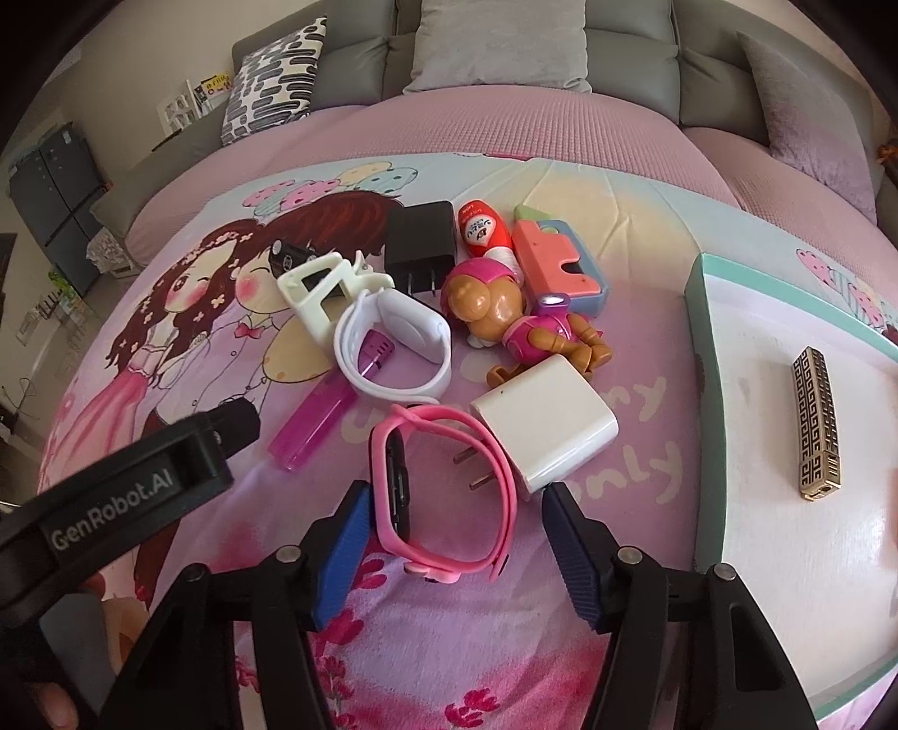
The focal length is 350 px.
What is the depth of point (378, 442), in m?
0.117
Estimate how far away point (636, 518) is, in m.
0.118
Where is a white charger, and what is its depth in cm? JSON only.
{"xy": [547, 416], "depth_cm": 12.0}
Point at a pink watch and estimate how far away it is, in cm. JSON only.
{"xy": [385, 445], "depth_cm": 11.8}
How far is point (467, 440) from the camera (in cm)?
11.6
